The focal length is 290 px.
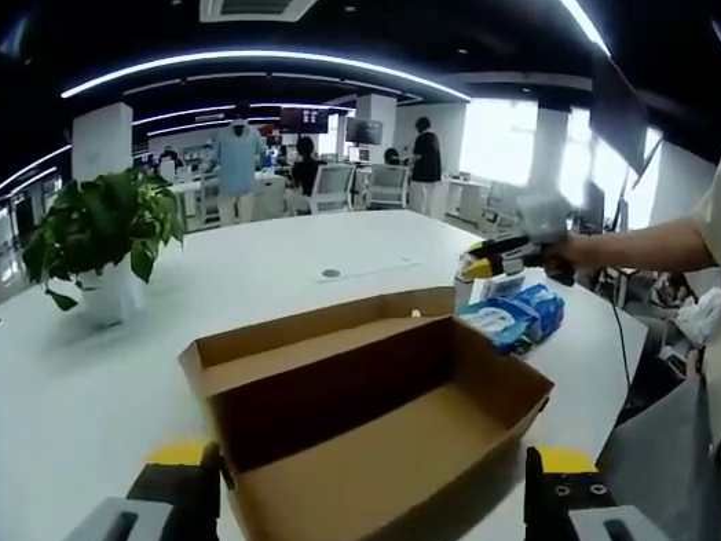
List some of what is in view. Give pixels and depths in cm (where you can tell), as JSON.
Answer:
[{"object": "potted green plant", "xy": [106, 238]}, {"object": "brown cardboard shoe box", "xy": [373, 437], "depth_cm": 26.5}, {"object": "soft blue pack", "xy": [516, 315], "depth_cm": 43.6}]

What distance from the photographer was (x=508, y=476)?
212 mm

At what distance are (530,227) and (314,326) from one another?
35.2cm

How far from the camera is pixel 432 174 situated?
11.228ft

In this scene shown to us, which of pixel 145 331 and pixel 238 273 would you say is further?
pixel 238 273

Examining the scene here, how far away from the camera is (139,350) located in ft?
1.182

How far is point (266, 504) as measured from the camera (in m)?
0.183

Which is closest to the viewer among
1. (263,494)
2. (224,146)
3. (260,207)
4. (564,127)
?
(263,494)

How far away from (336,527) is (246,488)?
0.091 meters

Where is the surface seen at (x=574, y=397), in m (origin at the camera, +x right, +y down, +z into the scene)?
(0.317, 0.175, 0.312)

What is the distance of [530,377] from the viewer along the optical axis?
245mm

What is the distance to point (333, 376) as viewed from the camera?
0.263 m

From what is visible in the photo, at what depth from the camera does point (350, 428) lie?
0.274 meters

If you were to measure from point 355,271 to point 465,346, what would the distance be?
0.377 meters

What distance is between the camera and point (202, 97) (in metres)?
4.669

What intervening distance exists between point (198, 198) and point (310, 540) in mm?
3343

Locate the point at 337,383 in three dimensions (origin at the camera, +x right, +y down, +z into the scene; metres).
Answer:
(-0.023, 0.110, 0.268)

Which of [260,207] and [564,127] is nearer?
[260,207]
